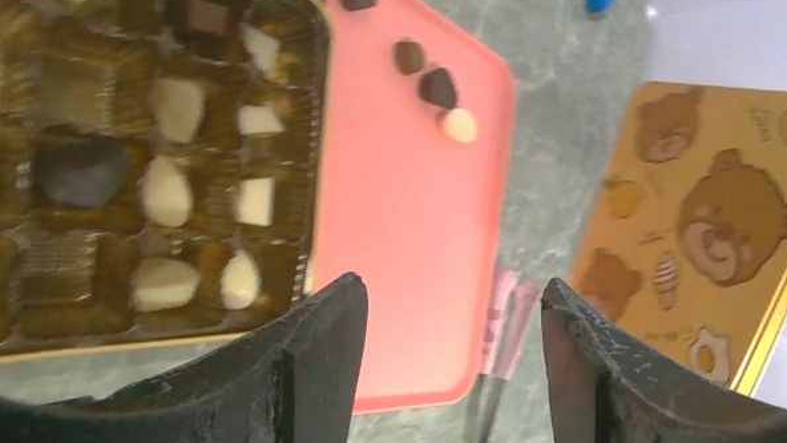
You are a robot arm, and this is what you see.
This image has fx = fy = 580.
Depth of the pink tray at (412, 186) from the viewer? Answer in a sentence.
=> The z-distance from the camera to the pink tray is 453 mm.
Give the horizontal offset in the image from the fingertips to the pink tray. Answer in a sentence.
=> To be in line with the pink tray, the fingertips should slide 46 mm left.
